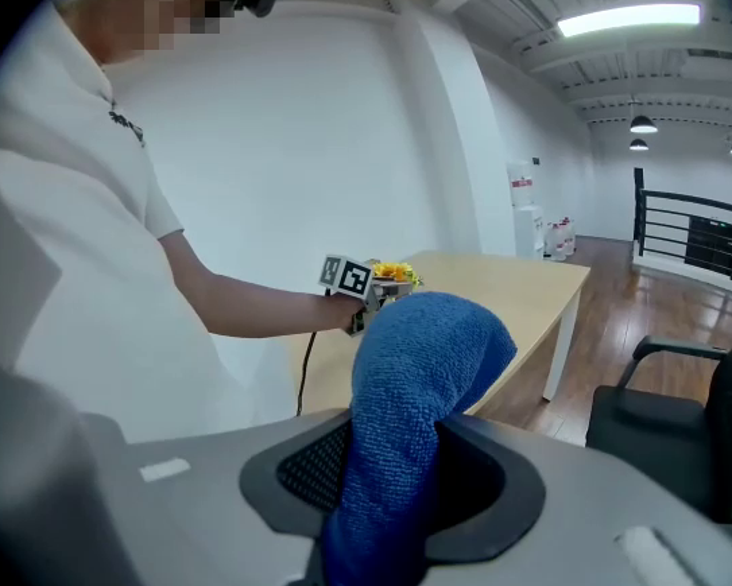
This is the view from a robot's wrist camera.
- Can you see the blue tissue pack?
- Nope.
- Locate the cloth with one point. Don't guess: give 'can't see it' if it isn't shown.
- (411,373)
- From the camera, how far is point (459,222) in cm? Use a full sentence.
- The z-distance from the camera to point (459,222) is 134.8 cm.
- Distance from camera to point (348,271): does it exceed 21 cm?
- Yep.
